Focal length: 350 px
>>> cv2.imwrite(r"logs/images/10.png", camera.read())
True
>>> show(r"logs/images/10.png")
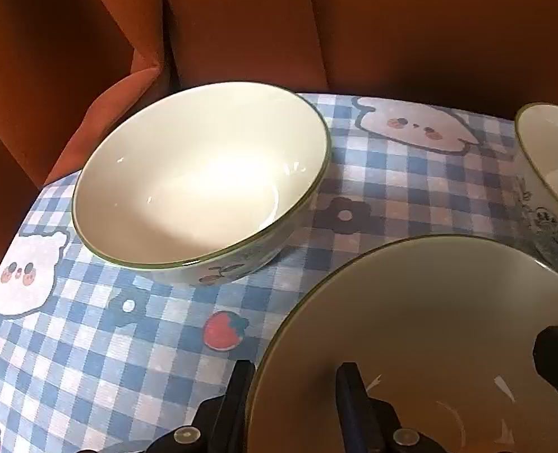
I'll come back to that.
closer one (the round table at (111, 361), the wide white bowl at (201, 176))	The round table.
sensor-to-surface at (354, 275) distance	105 mm.
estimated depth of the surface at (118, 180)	175 mm.
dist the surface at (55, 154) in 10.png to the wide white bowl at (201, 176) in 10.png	257 mm.
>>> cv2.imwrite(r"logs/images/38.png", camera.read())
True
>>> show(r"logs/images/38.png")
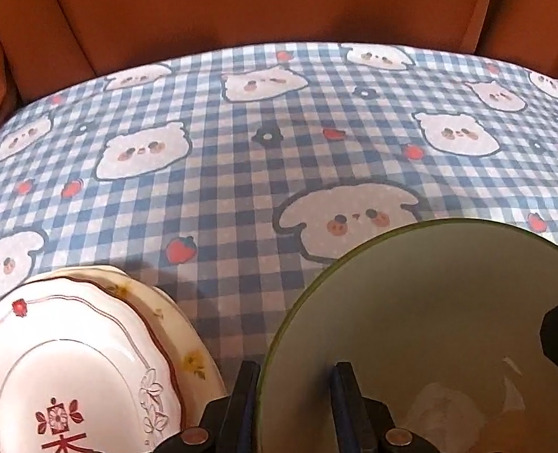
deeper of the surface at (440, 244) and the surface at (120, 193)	The surface at (120, 193).
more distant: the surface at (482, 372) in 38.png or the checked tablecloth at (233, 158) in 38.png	The checked tablecloth at (233, 158) in 38.png.
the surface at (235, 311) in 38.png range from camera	221 mm.
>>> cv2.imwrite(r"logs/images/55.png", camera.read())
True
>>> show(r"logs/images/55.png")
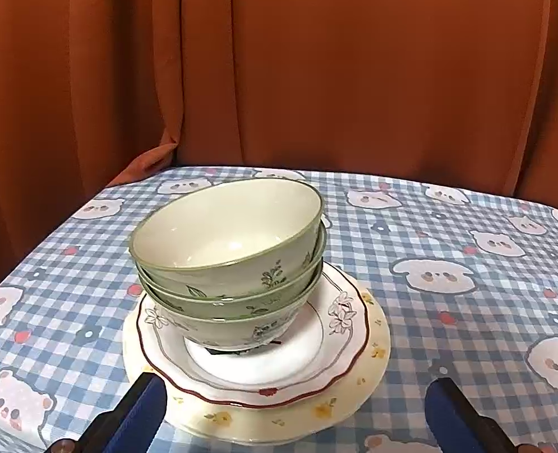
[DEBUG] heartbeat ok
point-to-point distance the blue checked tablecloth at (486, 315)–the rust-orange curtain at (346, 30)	515 mm.
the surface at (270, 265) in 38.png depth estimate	242 mm.
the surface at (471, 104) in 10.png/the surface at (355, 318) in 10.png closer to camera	The surface at (355, 318) in 10.png.
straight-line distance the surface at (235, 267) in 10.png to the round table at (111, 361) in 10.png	104 mm.
